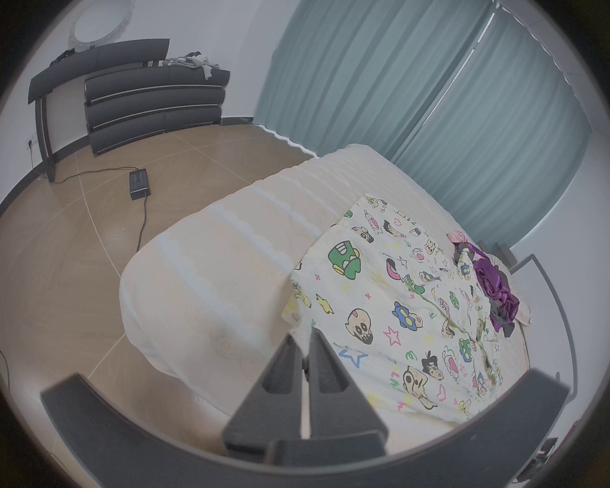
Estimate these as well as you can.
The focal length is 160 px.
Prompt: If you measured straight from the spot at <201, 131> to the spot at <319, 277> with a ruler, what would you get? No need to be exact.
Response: About 1729 millimetres.

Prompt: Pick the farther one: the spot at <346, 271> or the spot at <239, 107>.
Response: The spot at <239, 107>.

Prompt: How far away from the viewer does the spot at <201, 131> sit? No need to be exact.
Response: About 1159 millimetres.

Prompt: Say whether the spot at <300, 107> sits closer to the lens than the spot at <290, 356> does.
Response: No.

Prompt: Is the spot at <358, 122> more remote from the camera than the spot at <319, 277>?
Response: Yes.

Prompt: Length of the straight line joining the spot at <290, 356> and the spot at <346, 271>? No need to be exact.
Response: About 147 millimetres.

